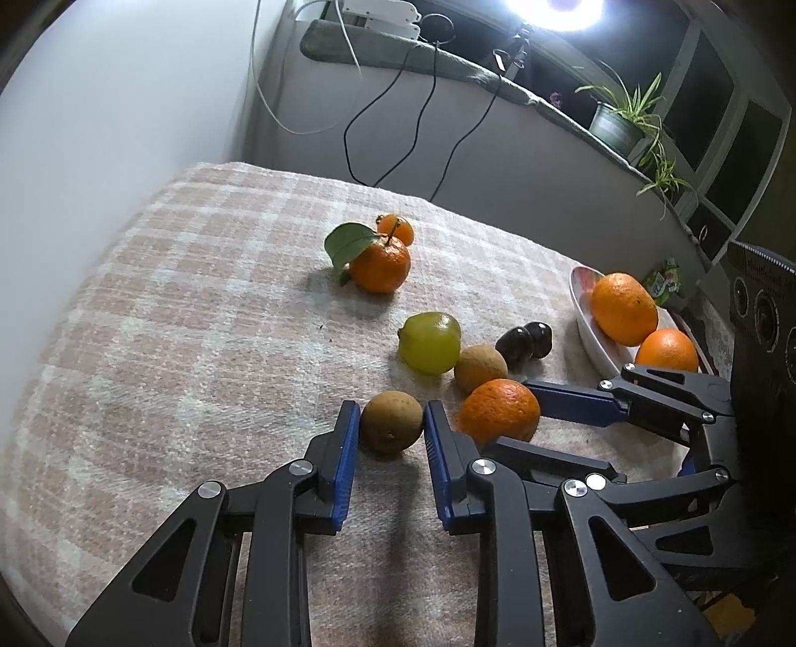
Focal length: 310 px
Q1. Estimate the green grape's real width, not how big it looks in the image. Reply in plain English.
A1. Around 3.1cm, I'd say.

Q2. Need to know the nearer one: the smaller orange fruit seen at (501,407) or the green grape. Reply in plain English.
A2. I'd say the smaller orange fruit.

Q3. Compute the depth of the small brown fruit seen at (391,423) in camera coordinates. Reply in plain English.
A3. The small brown fruit seen at (391,423) sits about 11.4cm away.

